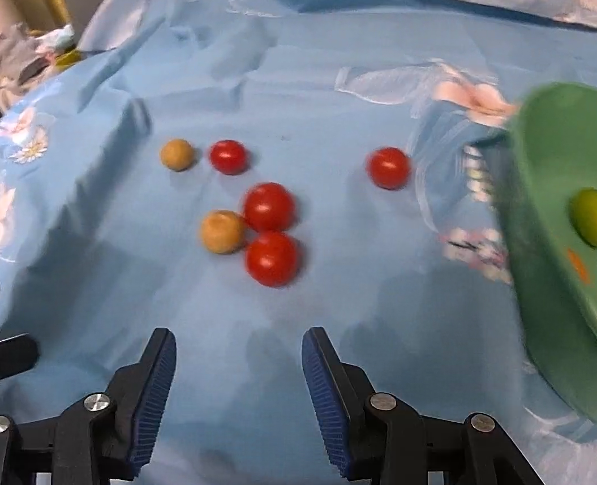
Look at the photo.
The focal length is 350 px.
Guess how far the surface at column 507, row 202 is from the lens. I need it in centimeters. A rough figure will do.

15 cm

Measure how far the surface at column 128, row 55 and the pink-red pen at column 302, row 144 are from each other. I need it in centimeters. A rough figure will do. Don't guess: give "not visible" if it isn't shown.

not visible

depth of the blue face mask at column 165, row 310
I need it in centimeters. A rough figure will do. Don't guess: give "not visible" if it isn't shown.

not visible

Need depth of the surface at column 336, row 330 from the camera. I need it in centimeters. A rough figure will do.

17 cm

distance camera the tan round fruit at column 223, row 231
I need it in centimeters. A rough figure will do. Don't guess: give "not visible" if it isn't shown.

19 cm

